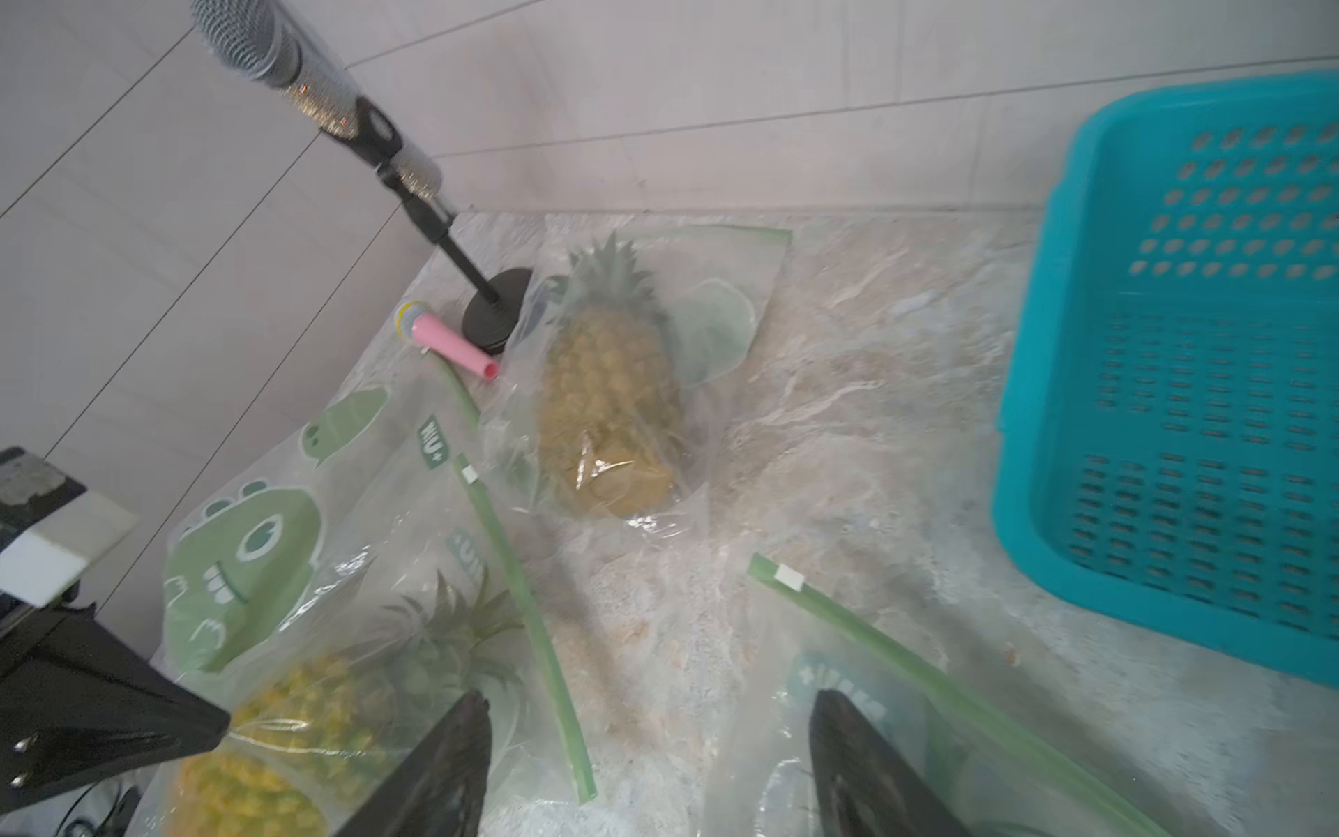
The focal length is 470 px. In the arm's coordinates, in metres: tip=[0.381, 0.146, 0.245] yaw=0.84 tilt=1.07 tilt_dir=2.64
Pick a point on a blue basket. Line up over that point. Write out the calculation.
Blue basket: at (1175, 400)
Spot straight below the gripper: (798, 746)
Error right in the image: about 0.240 m
Error up in the image: about 0.162 m
Image right, in the arm's axes = (cos(yaw), sin(yaw)) = (cos(0.84), sin(0.84)) = (0.667, 0.745)
Image up, in the arm's axes = (-sin(yaw), cos(yaw)) = (-0.745, 0.667)
Move = error right * image right + error up * image up = 0.240 * (0.667, 0.745) + 0.162 * (-0.745, 0.667) = (0.039, 0.287) m
Target = tip + move = (0.381, 0.146) + (0.039, 0.287) = (0.420, 0.433) m
Distance to move = sqrt(0.039^2 + 0.287^2) = 0.290 m
Lined up before moving (within 0.02 m)? 0.290 >= 0.02, so no
